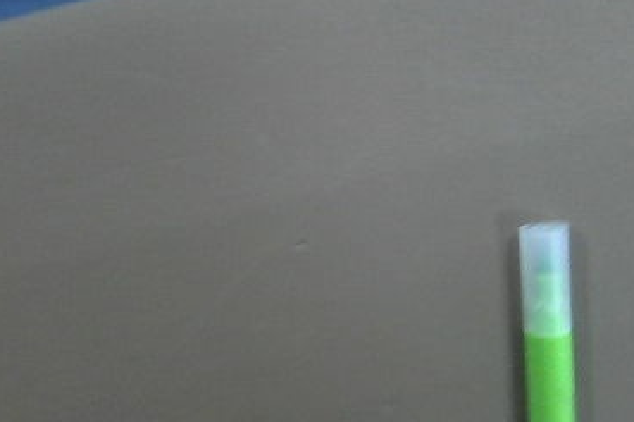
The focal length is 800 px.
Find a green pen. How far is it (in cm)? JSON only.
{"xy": [545, 242], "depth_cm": 26.8}
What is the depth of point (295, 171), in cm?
26.3
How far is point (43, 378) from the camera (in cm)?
27.1
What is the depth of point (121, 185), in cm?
26.0
